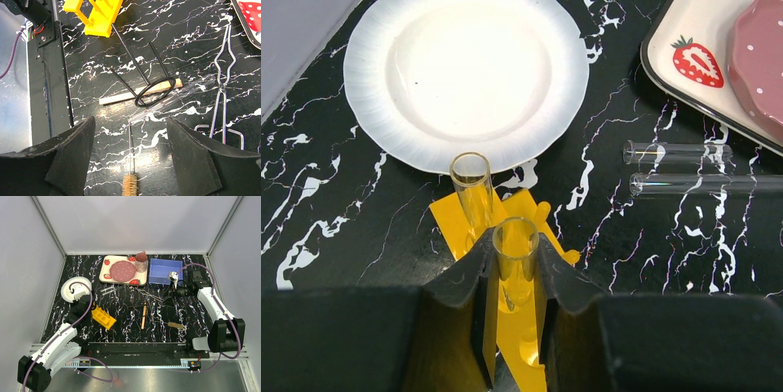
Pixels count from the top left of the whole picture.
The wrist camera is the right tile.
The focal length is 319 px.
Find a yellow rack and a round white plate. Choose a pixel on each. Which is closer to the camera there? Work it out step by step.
Yellow rack: pixel (520, 326), depth ≈ 16.8 cm
Round white plate: pixel (465, 78), depth ≈ 30.1 cm
Depths: 16.8 < 30.1
Closer: yellow rack
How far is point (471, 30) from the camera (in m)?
0.31
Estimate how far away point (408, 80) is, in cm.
29.2
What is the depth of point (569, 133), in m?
0.30
